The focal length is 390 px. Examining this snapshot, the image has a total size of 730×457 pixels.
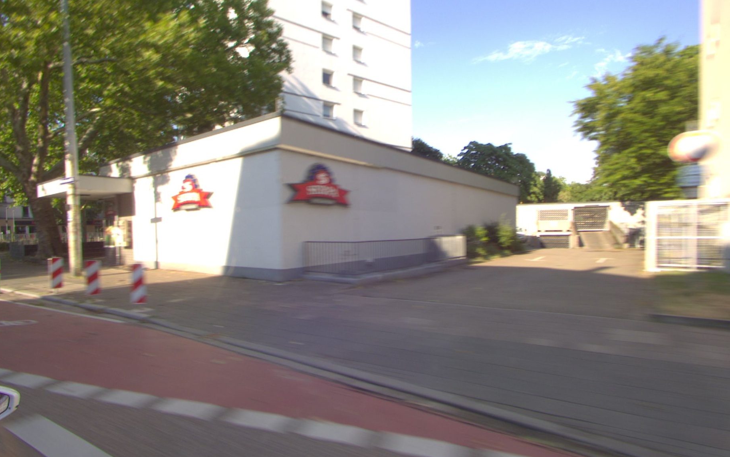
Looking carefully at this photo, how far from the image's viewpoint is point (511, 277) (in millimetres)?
12258

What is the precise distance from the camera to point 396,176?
15467 mm

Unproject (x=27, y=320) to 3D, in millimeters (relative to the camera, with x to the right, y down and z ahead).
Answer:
(-6008, 1584, 6970)

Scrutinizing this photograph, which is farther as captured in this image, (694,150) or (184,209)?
(184,209)

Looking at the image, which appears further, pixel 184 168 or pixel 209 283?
pixel 184 168

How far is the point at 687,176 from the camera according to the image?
19581 millimetres

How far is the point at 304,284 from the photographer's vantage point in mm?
10510

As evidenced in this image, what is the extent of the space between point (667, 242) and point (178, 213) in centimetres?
1679

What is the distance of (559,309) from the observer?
6.96m

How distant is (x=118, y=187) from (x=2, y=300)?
7415 mm

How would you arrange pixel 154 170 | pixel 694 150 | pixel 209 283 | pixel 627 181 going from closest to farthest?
pixel 694 150, pixel 209 283, pixel 154 170, pixel 627 181

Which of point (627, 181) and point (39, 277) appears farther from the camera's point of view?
point (627, 181)

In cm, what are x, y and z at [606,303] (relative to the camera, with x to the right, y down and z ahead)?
(476, 141, 766)

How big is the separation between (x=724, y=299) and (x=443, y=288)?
535 centimetres

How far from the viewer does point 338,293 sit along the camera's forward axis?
9181mm

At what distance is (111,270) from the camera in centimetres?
1504

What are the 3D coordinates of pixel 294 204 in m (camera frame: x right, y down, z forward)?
(-2.00, -0.65, 11.14)

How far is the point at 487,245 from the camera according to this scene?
22.1m

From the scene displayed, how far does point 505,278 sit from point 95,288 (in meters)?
11.0

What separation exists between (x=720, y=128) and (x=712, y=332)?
12.6 metres

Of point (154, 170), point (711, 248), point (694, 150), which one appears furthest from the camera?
point (154, 170)

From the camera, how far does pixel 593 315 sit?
640cm

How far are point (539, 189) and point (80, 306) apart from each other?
6684 cm
